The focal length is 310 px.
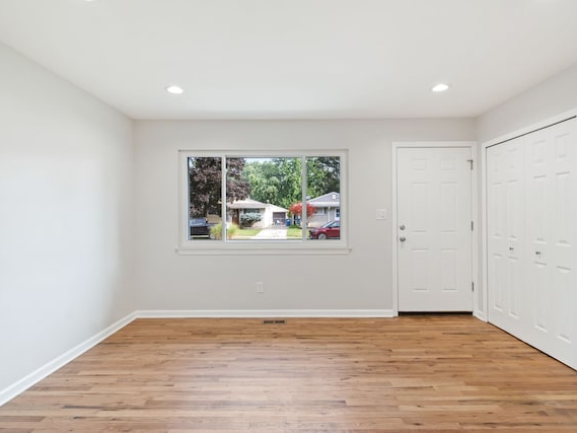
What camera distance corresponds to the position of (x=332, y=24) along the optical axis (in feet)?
6.02

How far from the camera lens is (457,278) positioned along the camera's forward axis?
11.8 ft

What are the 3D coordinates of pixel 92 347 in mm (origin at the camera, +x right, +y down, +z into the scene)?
(-1817, 1216, 2903)

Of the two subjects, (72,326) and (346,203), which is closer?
(72,326)

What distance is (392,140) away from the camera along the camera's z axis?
3.62m

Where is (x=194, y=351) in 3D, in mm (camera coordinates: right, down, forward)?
(-841, 1206, 2772)

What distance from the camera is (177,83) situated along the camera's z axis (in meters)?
2.67

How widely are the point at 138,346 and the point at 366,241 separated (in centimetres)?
261

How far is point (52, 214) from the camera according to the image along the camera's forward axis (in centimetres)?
248

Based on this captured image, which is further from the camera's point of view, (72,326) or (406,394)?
(72,326)

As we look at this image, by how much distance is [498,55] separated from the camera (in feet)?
7.12

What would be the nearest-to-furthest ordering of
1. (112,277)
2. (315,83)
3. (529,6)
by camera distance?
(529,6) < (315,83) < (112,277)

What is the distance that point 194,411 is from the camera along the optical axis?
1935mm

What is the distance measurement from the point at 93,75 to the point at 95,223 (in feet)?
4.41

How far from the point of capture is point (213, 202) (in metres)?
3.82

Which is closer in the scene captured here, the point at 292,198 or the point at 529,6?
the point at 529,6

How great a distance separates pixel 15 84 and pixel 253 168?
86.4 inches

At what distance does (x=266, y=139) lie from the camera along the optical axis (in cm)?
368

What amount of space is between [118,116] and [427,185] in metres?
3.58

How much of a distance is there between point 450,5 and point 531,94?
169 centimetres

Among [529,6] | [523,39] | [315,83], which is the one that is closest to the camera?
[529,6]

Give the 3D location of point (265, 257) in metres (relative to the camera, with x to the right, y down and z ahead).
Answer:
(-0.28, 0.49, 3.69)

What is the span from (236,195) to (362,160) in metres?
1.58
